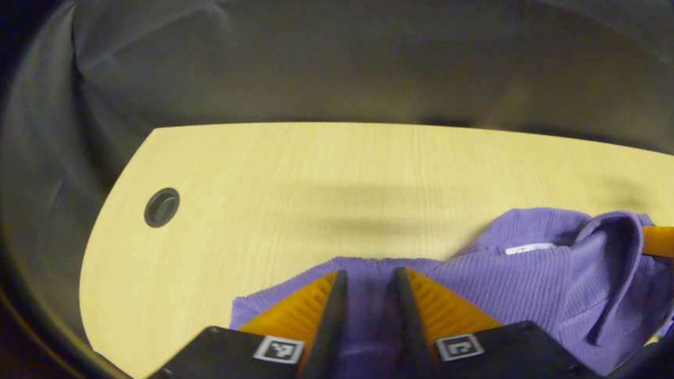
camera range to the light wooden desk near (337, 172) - 0.255 m
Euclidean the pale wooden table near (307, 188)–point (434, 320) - 0.190 m
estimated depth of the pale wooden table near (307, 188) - 0.247 m
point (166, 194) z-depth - 0.264 m
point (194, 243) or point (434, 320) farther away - point (194, 243)
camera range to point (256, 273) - 0.191 m
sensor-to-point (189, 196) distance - 0.256 m
